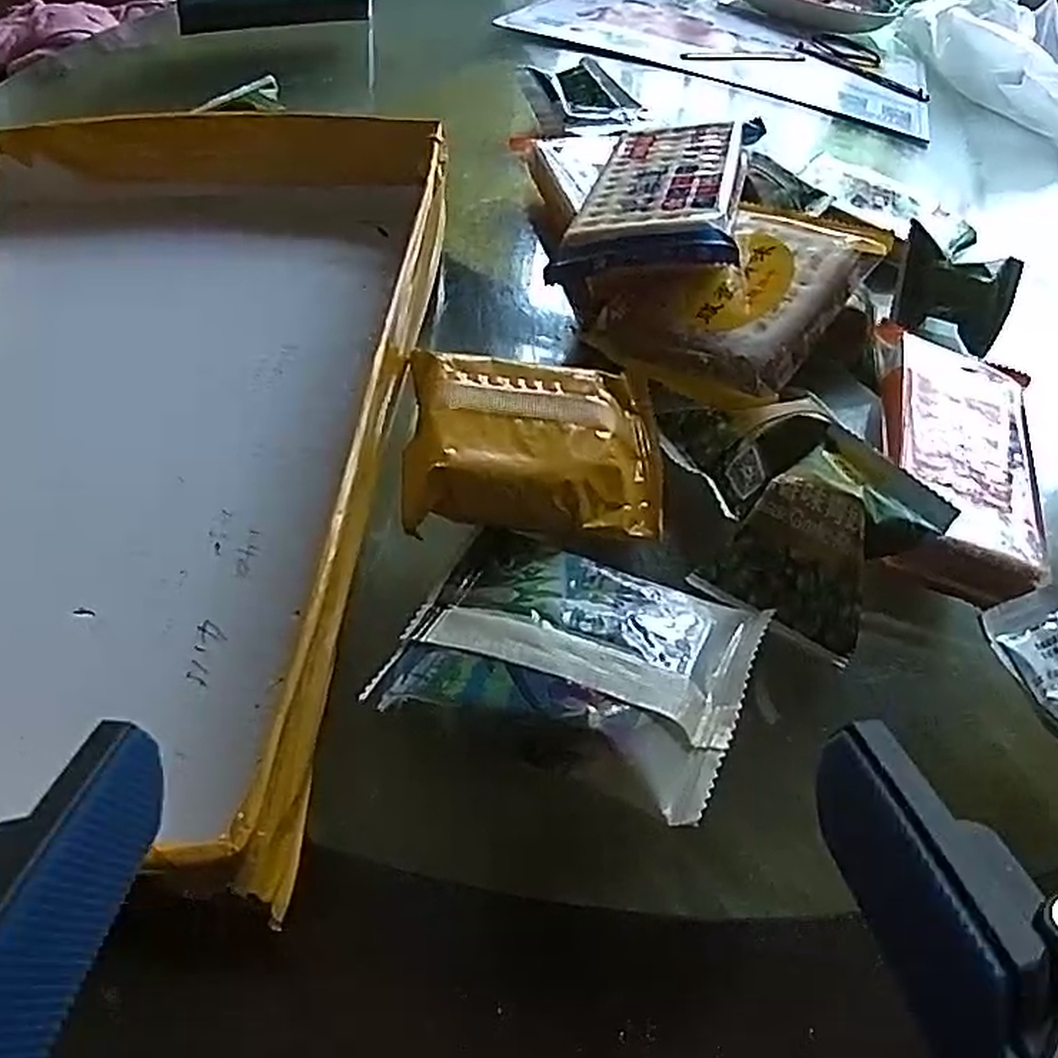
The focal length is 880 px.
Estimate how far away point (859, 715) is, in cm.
24.1
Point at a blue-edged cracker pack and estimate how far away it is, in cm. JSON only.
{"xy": [661, 198], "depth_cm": 29.9}
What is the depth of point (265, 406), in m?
0.273
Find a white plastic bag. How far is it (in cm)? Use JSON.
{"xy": [997, 47], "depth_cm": 52.3}
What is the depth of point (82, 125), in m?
0.348
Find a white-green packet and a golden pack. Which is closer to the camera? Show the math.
White-green packet: pixel (582, 655), depth ≈ 20.3 cm
Golden pack: pixel (532, 448), depth ≈ 23.5 cm
Comparison: 20.3 < 23.5
Closer to the camera: white-green packet
